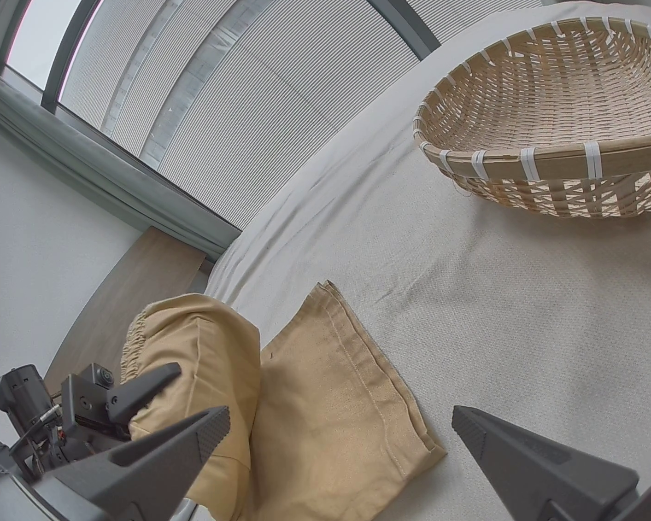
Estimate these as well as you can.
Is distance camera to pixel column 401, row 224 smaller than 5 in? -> no
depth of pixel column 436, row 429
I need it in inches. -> 4.7
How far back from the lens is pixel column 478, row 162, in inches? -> 4.6
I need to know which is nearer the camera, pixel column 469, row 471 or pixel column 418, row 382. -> pixel column 469, row 471
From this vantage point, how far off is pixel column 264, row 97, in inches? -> 39.8
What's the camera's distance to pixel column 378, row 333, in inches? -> 8.2
